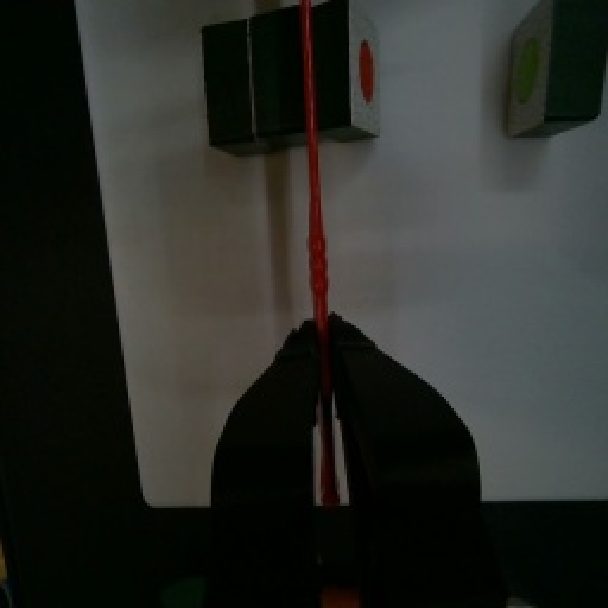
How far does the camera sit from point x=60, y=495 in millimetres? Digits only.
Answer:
236
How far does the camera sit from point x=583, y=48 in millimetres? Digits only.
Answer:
132
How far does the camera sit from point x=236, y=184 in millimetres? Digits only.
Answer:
193
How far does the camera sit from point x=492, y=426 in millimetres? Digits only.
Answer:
197
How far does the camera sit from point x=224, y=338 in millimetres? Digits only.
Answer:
207
